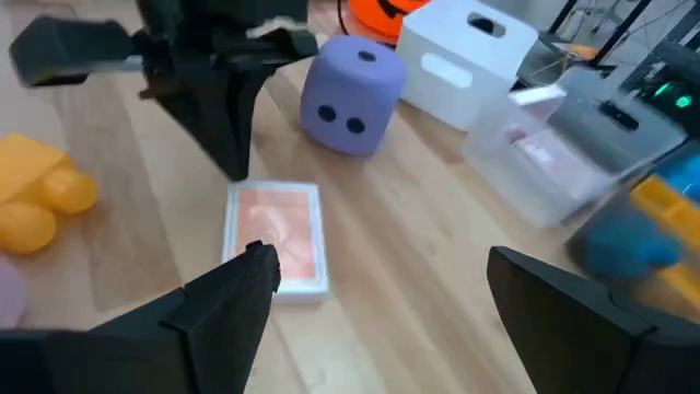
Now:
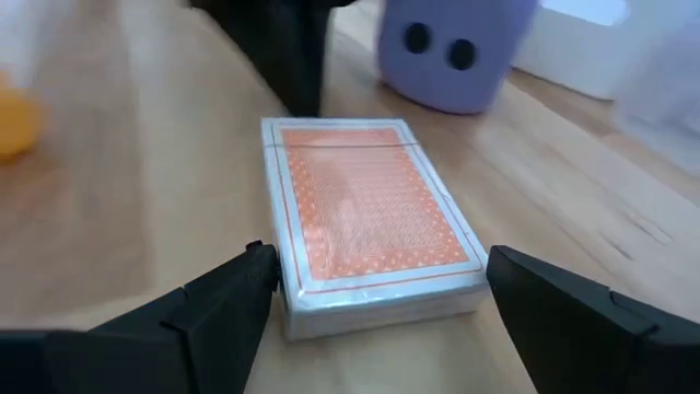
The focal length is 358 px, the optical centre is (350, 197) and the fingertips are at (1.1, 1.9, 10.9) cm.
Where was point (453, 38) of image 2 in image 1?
[350, 116]
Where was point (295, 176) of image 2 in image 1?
[240, 223]
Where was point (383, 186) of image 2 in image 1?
[288, 232]
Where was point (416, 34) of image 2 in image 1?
[325, 111]
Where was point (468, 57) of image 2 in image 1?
[360, 127]
